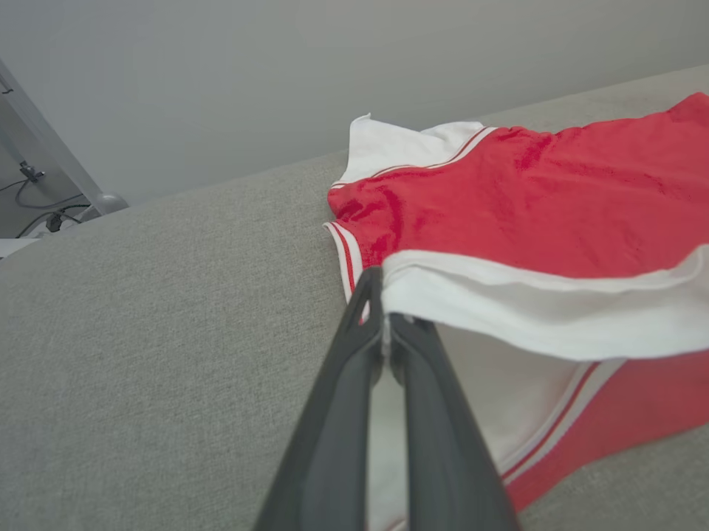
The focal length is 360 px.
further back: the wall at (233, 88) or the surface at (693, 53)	the surface at (693, 53)
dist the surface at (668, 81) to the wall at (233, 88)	515 mm
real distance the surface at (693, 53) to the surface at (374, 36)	550 mm
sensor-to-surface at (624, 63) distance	531 mm
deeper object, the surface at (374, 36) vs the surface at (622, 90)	the surface at (374, 36)
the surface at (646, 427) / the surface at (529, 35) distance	530 mm
